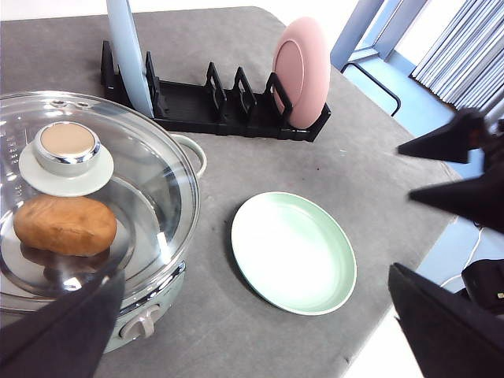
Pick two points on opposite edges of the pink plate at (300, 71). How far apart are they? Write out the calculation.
Physical size ~ 19.7 cm
Edge pixels: (301, 17), (301, 129)
Size in the image = 129 - 17 = 112 px
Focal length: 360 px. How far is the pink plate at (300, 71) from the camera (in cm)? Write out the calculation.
Distance from the camera = focal length * physical size / size in the image = 360 * 19.7 / 112 = 63.3 cm
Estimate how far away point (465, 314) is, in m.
0.089
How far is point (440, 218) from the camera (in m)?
0.763
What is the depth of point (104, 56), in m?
0.608
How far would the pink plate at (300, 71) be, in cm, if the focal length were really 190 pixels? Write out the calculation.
Distance from the camera = focal length * physical size / size in the image = 190 * 19.7 / 112 = 33.4 cm
